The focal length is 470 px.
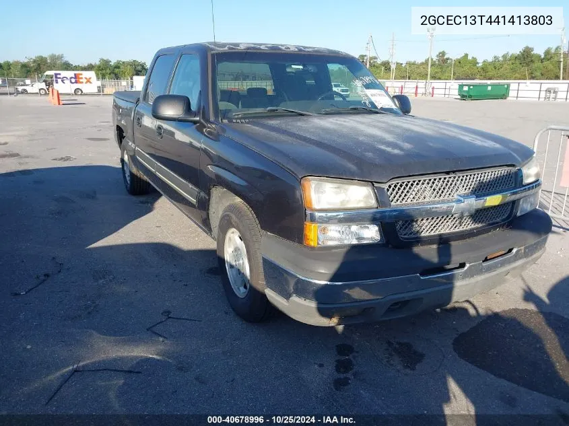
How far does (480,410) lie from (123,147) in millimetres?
5681

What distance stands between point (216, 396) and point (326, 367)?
27.8 inches

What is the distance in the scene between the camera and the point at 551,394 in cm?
268

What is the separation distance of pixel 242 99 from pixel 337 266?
1921 millimetres

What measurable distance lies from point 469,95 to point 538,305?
4221cm

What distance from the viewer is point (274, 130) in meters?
3.32

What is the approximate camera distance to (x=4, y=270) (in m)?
4.27

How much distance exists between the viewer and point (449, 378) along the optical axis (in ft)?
9.26

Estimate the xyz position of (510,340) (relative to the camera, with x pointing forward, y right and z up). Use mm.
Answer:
(3234, 1555, -877)

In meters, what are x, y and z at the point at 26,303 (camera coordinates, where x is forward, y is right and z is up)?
(3.65, -2.01, -0.71)

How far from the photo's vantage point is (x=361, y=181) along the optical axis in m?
2.59

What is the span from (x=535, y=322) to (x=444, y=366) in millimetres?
1031

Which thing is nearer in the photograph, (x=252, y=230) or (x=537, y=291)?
(x=252, y=230)

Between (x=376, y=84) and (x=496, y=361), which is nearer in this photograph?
(x=496, y=361)

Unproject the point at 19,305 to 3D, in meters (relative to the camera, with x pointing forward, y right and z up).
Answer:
(3.62, -2.04, -0.72)

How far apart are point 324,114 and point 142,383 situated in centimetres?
248

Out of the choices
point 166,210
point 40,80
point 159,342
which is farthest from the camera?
point 40,80

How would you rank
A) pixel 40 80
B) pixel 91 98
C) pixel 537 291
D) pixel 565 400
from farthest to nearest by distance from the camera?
pixel 40 80
pixel 91 98
pixel 537 291
pixel 565 400

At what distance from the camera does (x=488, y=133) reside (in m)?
3.69

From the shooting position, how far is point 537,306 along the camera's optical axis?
3736 millimetres

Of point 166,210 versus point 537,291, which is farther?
point 166,210

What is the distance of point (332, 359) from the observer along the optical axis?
3.02 meters

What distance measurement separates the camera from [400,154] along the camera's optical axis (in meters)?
2.79
